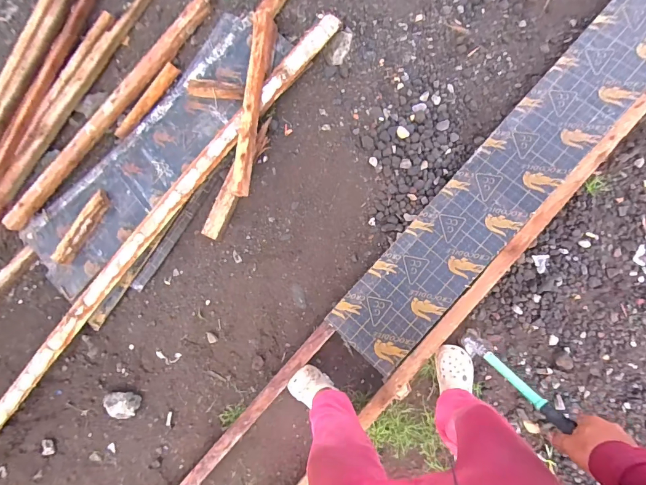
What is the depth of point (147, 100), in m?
1.347
